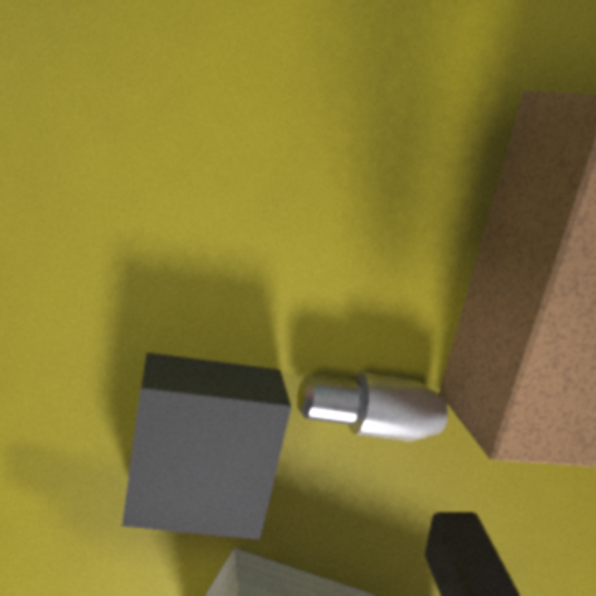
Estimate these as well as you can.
jaw tip to the block at (206,446) distance (cm): 2
the plug sideways distance from gripper (cm): right by 5
fingertip distance (the spot at (480,43)) (cm): 12
finger alignment to the spot at (499,161) (cm): right by 7; up by 7
